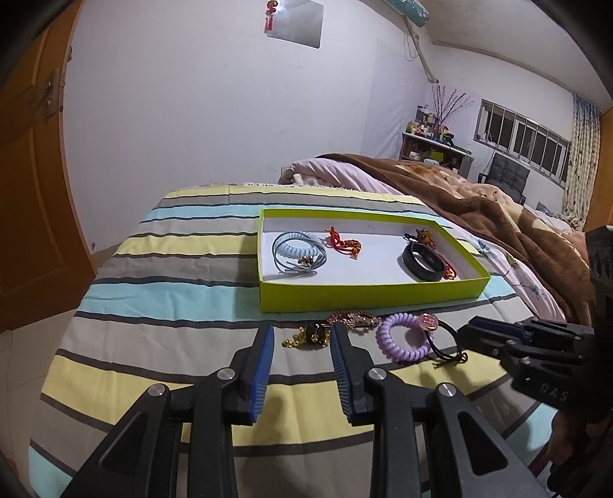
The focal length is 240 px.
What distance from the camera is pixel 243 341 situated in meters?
0.177

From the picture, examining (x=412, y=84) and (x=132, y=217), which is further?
(x=412, y=84)

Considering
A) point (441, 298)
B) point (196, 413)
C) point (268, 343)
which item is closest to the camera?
point (196, 413)

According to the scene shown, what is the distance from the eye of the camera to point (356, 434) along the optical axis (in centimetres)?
12.3

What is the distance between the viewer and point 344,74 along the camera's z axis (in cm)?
126.8

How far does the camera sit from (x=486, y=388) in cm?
14.5

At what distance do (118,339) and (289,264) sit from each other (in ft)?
0.632

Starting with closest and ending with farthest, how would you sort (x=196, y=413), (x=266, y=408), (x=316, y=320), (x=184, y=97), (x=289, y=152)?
(x=196, y=413) < (x=266, y=408) < (x=316, y=320) < (x=184, y=97) < (x=289, y=152)

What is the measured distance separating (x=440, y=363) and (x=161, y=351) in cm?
23.4

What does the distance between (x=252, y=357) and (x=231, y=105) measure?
134.9 centimetres

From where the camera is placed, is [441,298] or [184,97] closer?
[441,298]

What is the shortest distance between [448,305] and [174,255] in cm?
32.9

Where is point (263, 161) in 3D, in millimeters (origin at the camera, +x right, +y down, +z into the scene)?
(-250, -663, 1345)

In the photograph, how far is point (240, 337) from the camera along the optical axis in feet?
0.587

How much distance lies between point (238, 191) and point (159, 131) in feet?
2.932

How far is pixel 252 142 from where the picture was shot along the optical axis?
122.4cm

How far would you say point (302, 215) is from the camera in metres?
0.314

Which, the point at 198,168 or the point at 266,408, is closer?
the point at 266,408

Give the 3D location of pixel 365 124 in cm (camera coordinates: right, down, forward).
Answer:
(52.2, -121.5, 168.1)

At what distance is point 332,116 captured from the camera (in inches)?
56.79

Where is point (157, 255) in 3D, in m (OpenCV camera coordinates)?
(-0.178, -0.015, 0.247)

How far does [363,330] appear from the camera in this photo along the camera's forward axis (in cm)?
19.9

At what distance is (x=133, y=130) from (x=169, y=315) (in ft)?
3.788
